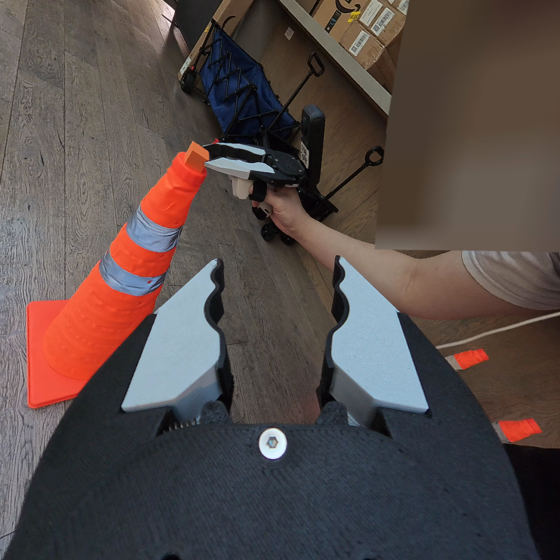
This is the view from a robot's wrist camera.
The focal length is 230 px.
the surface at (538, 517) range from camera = 0.2 m
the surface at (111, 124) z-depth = 1.3 m
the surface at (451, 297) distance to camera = 0.3 m
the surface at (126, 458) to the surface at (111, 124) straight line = 1.8 m
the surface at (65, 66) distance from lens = 1.4 m
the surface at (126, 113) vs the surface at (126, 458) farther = The surface at (126, 113)
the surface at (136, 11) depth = 2.6 m
